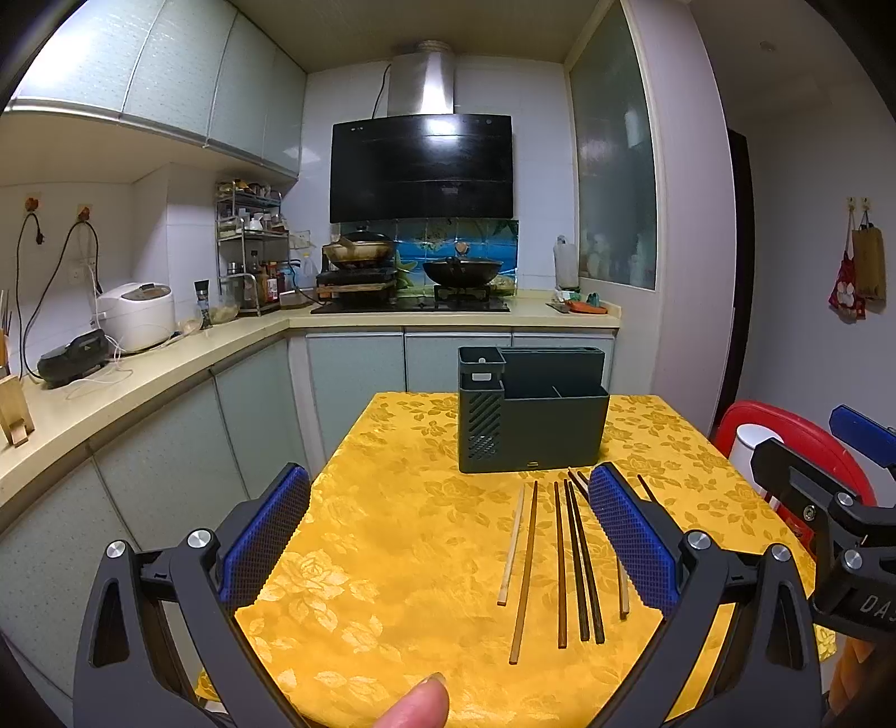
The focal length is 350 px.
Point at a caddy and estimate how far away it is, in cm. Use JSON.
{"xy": [532, 411], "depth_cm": 44.4}
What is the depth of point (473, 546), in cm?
34.1
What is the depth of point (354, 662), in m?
0.20
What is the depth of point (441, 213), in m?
1.43
